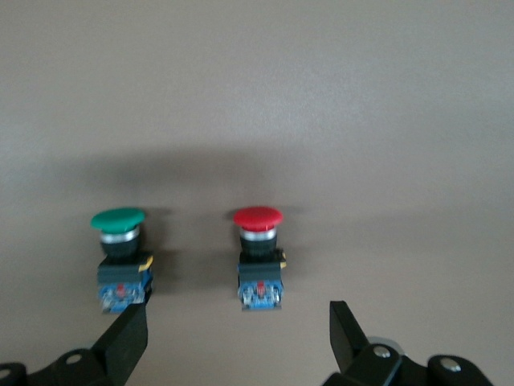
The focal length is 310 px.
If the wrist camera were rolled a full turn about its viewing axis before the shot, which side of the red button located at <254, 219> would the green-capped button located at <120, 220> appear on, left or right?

left

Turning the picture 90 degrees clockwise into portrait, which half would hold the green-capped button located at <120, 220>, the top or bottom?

top

